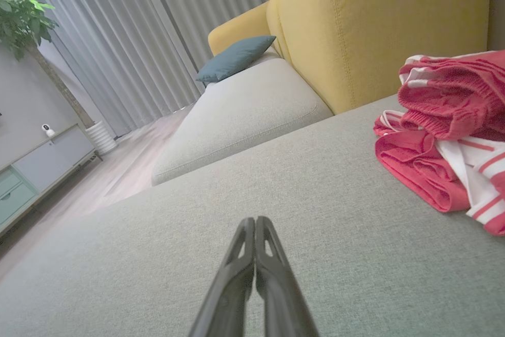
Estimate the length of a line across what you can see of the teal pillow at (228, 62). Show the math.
Real span ~ 55.0 cm
Edge pixels: (201, 81), (270, 35)
Span in the image = sqrt((270 - 201)**2 + (81 - 35)**2) = 83 px
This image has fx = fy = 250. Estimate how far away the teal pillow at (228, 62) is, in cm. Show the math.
Depth = focal length * real span / span in the image = 250 * 55.0 / 83 = 165.7 cm
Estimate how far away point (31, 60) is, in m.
2.834
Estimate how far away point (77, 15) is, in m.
3.087
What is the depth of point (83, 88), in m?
3.587
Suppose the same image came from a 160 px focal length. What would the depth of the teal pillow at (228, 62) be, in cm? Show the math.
Depth = focal length * real span / span in the image = 160 * 55.0 / 83 = 106.0 cm
